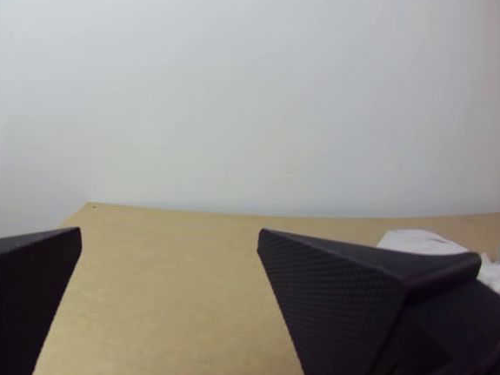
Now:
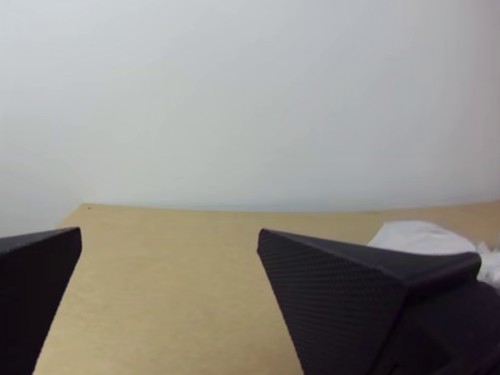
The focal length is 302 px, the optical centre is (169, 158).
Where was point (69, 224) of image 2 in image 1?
[70, 223]
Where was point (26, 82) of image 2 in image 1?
[34, 82]
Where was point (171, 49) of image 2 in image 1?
[179, 52]
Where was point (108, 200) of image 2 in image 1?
[113, 202]
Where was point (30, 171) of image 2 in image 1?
[35, 171]
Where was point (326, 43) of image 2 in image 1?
[333, 49]
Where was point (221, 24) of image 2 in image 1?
[229, 29]
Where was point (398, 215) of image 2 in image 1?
[402, 222]
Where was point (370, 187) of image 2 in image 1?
[375, 194]
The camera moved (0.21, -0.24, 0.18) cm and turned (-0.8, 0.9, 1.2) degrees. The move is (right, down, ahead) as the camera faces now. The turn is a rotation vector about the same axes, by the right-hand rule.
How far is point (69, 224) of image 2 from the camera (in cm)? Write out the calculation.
Same point in image 1: (70, 223)
Lens distortion: too large to triangulate
Depth by eye ~ 50.1 cm
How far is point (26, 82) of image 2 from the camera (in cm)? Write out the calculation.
Same point in image 1: (34, 82)
Lens distortion: too large to triangulate
Depth by eye ~ 56.7 cm
